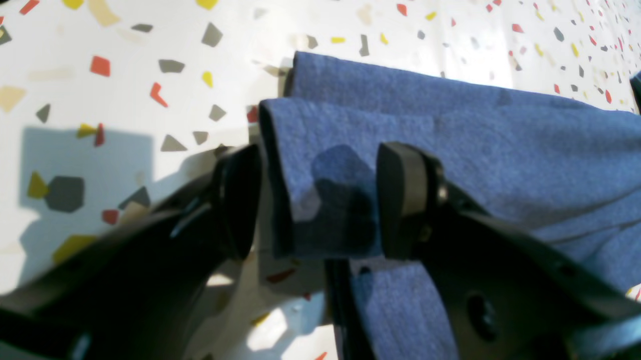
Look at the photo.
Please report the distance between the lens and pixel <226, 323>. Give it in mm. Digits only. 117
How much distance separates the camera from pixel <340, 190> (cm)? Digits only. 12.0
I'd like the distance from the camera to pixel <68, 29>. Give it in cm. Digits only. 11.4
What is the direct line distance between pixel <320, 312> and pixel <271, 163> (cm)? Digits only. 7.4
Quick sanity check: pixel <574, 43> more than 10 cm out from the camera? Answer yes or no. yes
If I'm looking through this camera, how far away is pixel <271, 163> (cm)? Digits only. 11.9
